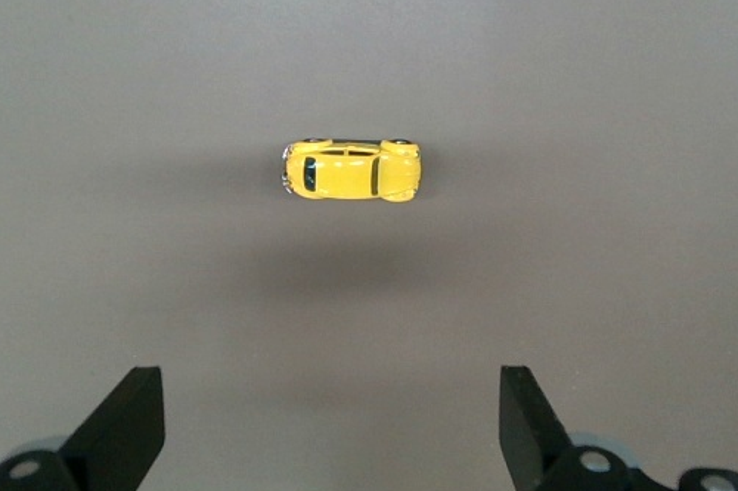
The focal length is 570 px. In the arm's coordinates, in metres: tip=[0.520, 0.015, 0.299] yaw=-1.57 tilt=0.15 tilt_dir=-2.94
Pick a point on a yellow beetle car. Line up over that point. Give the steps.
Yellow beetle car: pixel (350, 170)
Going straight down, the gripper lands at: (343, 159)
Offset right in the picture ≈ 0.004 m
Offset up in the picture ≈ -0.008 m
Picture right, in the arm's axes = (cos(yaw), sin(yaw)) = (cos(-1.57), sin(-1.57)) = (0.001, -1.000)
Picture up, in the arm's axes = (-sin(yaw), cos(yaw)) = (1.000, 0.001)
Move = offset right × picture right + offset up × picture up = 0.004 × (0.001, -1.000) + (-0.008) × (1.000, 0.001) = (-0.008, -0.004) m
Target = tip + move = (0.520, 0.015) + (-0.008, -0.004) = (0.512, 0.011) m
Length of the move = √((-0.008)² + (-0.004)²) = 0.009 m
Already lined up (within 0.02 m)? 0.009 < 0.02, so yes
